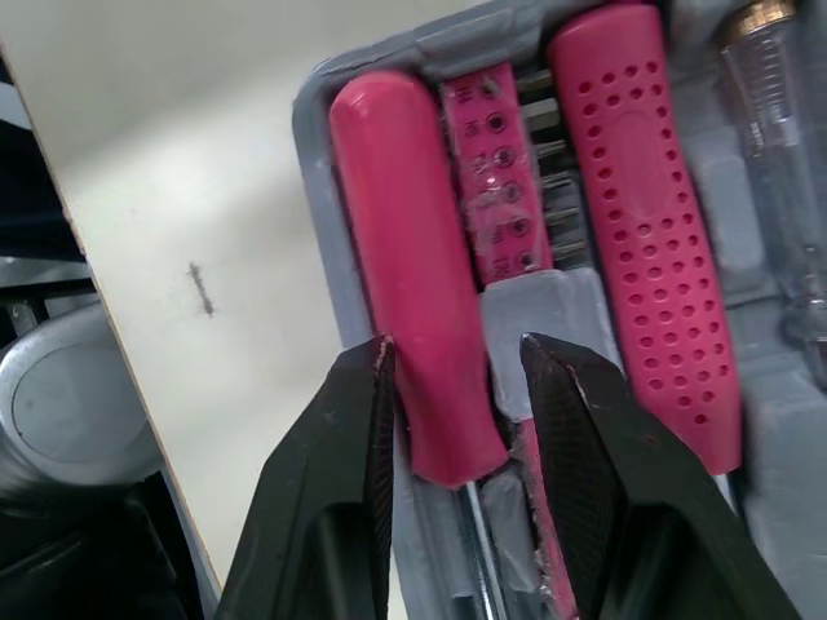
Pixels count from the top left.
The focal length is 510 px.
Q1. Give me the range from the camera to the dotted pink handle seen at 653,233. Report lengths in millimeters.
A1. about 111 mm

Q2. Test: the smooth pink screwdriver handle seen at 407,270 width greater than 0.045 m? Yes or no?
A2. no

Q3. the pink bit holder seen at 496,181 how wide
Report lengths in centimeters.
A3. about 1.7 cm

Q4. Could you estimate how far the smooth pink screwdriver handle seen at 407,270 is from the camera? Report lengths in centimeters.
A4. about 10.7 cm

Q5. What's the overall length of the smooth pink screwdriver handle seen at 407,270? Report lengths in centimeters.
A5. about 9.2 cm

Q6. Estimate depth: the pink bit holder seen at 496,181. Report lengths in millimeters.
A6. about 113 mm

